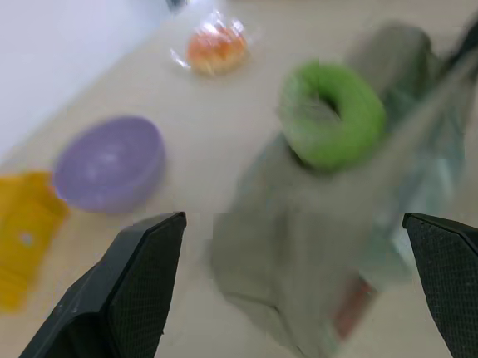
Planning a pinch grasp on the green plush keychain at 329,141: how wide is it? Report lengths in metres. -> Roughly 0.054 m.
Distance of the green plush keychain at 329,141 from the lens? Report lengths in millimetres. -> Roughly 167 mm.
